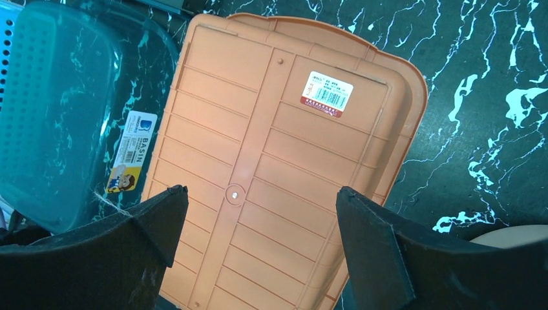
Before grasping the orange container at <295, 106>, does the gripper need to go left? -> No
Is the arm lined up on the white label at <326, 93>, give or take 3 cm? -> No
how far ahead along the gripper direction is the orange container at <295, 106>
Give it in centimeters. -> That'd be 11.4 cm.
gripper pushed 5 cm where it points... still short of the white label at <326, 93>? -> Yes
